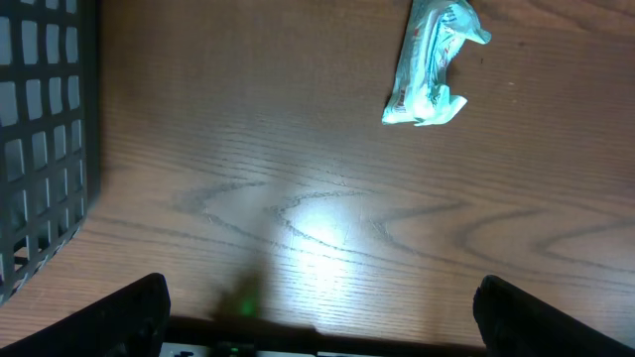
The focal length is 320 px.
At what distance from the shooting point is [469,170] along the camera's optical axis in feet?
1.104

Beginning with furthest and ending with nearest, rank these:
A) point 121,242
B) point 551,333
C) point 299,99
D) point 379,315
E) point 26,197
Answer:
point 379,315
point 121,242
point 299,99
point 26,197
point 551,333

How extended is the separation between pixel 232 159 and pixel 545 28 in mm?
321

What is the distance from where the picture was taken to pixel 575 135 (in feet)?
1.067

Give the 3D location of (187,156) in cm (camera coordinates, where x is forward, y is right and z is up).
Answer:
(32.9, -13.7, 2.4)

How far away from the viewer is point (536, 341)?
0.070 meters

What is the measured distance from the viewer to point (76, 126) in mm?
267

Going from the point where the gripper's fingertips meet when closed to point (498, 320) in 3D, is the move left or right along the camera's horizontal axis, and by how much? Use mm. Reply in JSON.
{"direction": "right", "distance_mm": 48}

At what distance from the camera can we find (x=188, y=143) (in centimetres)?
32.5

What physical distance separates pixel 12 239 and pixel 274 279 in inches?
9.37

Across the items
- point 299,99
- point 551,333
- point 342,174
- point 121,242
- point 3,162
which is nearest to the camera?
point 551,333

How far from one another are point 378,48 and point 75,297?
1.472 ft

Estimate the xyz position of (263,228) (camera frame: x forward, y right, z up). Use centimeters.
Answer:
(35.8, -6.3, -5.5)

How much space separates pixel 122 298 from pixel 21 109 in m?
0.205

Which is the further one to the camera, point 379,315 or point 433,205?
point 379,315

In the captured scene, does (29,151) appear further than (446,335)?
No

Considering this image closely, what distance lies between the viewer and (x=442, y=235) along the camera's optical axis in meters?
0.363

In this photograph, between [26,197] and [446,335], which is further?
[446,335]

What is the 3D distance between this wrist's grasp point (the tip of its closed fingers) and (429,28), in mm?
233

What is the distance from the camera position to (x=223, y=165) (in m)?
0.333

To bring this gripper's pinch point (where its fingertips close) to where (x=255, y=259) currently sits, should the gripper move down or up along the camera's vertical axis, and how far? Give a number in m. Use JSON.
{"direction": "down", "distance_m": 0.059}

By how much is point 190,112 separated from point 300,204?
0.145 meters

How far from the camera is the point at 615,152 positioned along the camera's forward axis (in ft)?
1.088

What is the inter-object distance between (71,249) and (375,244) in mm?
348

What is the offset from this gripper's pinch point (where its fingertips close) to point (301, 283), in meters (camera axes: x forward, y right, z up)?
(0.288, -0.022, -0.090)

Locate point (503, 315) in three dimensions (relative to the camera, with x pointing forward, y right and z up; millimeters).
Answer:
(82, 47, -35)

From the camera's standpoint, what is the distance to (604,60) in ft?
0.988
